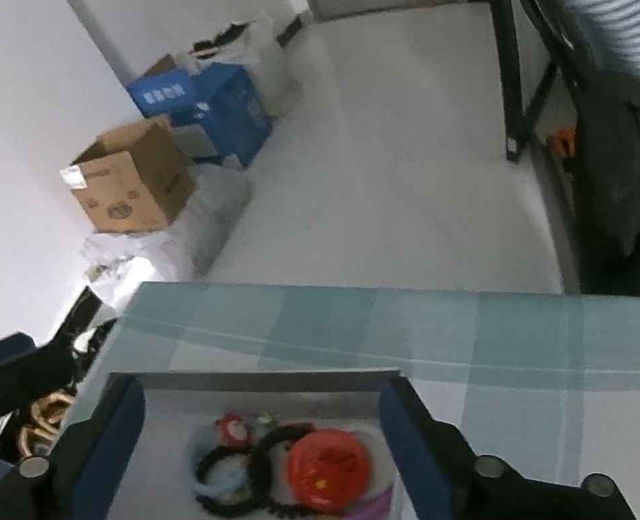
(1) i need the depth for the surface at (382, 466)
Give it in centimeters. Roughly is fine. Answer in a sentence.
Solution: I'd say 19 centimetres.
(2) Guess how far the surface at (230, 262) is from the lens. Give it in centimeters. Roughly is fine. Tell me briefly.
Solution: 100 centimetres.
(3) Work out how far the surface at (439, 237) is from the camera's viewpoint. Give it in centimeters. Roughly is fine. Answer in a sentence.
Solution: I'd say 85 centimetres.
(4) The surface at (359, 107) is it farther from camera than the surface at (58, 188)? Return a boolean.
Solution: True
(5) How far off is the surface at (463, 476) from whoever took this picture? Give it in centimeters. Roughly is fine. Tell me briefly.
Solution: Depth: 7 centimetres.
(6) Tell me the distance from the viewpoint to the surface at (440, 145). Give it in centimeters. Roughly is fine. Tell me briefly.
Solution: Roughly 106 centimetres from the viewpoint.
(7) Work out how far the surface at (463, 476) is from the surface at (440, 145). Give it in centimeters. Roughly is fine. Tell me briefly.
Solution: Approximately 108 centimetres.
